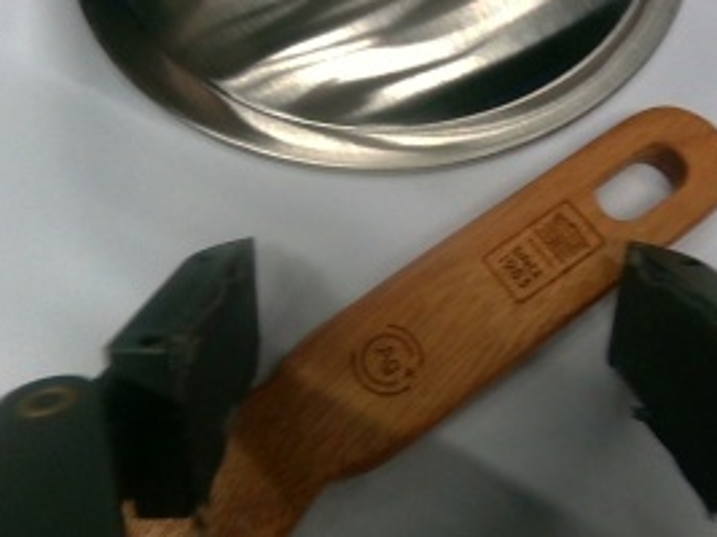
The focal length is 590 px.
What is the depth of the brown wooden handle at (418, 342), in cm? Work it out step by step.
Physical span ≈ 2.3 cm
Edges: (377, 291), (463, 398)
Span in the image = √((463 − 377)² + (398 − 291)²) = 137 px
Depth = focal length × physical span ÷ span in the image = 590 × 2.3 ÷ 137 = 9.9 cm
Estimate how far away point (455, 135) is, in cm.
12.0
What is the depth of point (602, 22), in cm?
13.0
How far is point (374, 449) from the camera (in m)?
0.093
